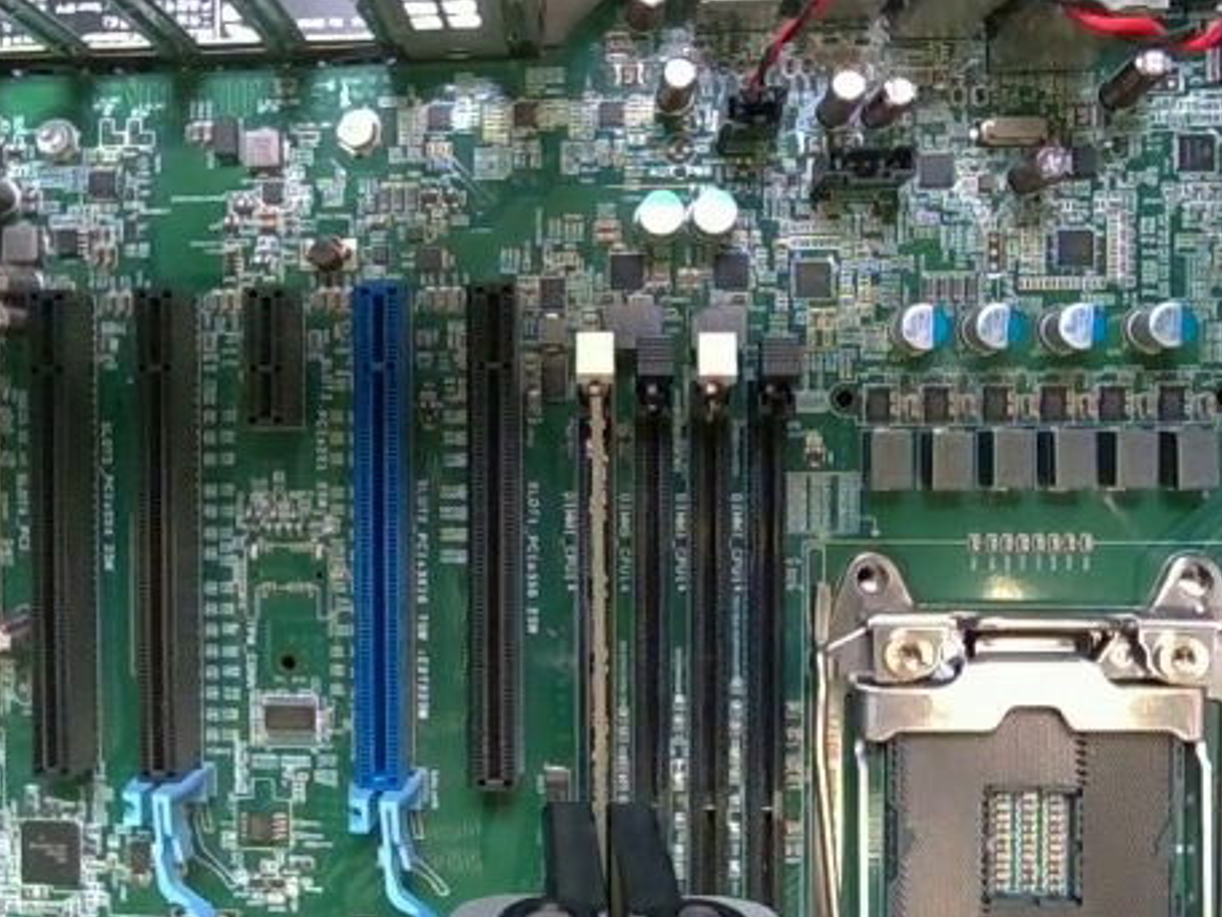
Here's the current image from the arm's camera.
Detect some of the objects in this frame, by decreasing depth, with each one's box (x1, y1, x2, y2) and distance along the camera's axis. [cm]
- black expansion slot: [134, 290, 204, 780]; 19.9 cm
- black expansion slot: [24, 292, 99, 778]; 19.6 cm
- black expansion slot: [241, 284, 306, 429]; 19.6 cm
- black expansion slot: [466, 284, 523, 791]; 19.3 cm
- black memory slot: [630, 378, 675, 804]; 19.3 cm
- blue expansion slot: [351, 282, 413, 794]; 19.3 cm
- black expansion slot: [745, 338, 801, 906]; 19.2 cm
- black memory slot: [686, 389, 732, 896]; 19.2 cm

